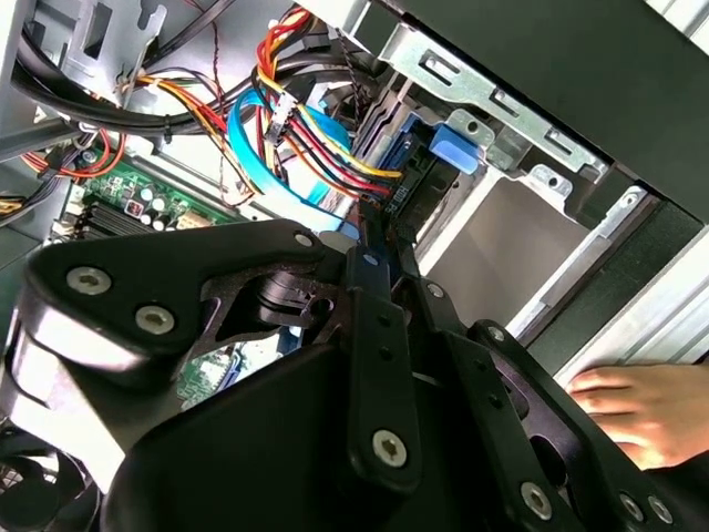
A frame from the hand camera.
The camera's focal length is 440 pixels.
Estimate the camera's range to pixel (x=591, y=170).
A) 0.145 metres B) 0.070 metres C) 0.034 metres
A)
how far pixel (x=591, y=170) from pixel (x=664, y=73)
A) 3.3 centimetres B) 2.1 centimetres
A)
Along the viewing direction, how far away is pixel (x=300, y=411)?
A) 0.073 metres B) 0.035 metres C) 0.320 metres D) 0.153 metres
A)
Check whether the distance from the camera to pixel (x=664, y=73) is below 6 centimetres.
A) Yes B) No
B)
